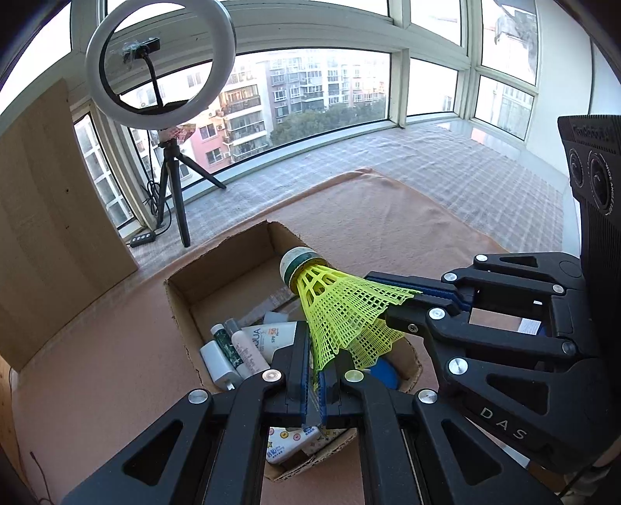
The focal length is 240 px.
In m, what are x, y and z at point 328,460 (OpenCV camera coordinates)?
(0.016, 0.192, 0.176)

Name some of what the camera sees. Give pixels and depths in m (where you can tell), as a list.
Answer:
- white packet (290,443): 0.157 m
- open cardboard box (182,306): 0.268 m
- yellow mesh shuttlecock (342,306)
- checked cover (447,167): 0.547 m

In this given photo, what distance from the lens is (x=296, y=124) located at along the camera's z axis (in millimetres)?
598

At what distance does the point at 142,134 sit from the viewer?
0.351 metres

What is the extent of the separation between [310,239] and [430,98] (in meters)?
1.094

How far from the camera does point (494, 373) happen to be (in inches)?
2.20

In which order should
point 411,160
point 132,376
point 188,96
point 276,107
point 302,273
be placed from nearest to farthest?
point 302,273
point 132,376
point 188,96
point 276,107
point 411,160

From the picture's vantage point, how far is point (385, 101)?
729 millimetres

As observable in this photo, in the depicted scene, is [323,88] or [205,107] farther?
[323,88]

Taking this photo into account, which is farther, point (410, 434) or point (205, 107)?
point (205, 107)

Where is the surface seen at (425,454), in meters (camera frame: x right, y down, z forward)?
(0.033, 0.055, 0.047)

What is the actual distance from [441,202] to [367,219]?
18.4 centimetres

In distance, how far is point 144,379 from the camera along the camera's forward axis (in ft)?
0.762

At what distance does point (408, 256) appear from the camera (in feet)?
1.118

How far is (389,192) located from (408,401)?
1.474 feet

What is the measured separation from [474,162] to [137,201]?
3.019 feet

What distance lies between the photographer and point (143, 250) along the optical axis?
1.325 feet

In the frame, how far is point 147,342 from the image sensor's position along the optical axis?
0.884 feet
